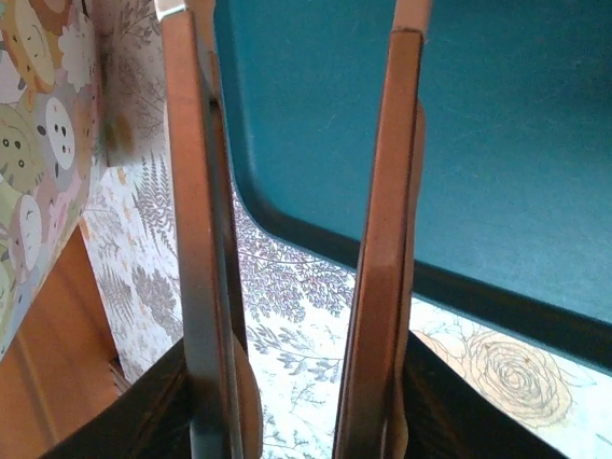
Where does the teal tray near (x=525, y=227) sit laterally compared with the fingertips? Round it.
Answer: Probably 7 cm right.
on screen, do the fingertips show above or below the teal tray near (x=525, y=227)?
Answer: The fingertips appear below the teal tray near (x=525, y=227) in the camera image.
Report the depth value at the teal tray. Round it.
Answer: 13 cm or so.
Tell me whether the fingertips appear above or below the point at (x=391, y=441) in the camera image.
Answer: The fingertips appear above the point at (x=391, y=441) in the camera image.
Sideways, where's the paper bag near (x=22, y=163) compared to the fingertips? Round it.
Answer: Roughly 17 cm left for the paper bag.
